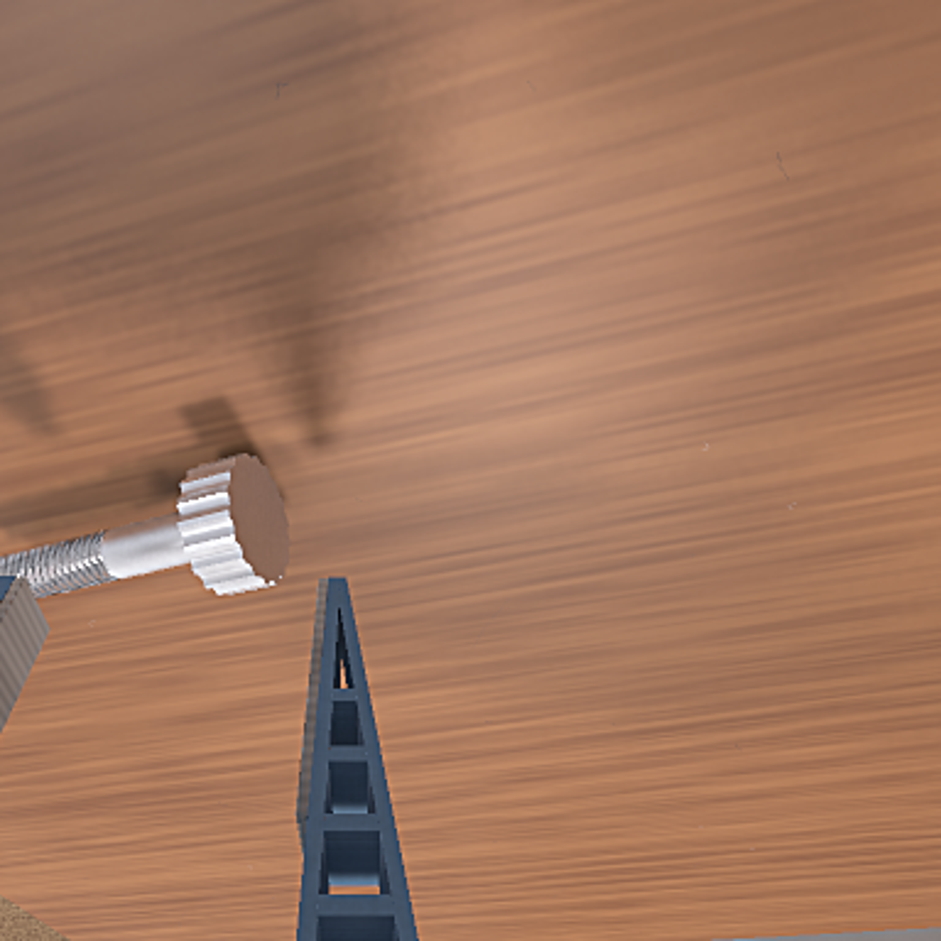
What lateral correction lines the TCP up with the point at <528, 410>? No need to be exact. Answer: Right by 0.06 m.
How far laterally do the gripper fingers have to travel to be aligned with the point at <802, 751>? No need to be exact. Answer: Right by 0.15 m.
Would a 0.01 m advance of the TCP along its approach vector fall short of the point at <802, 751>? Answer: Yes.
tcp to the bolt along the approach axis, how far
No need to be exact. Answer: About 0.01 m.
